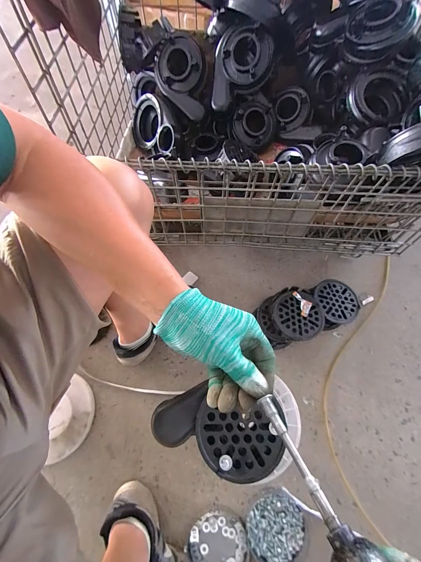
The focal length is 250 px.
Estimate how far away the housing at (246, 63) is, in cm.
65.6
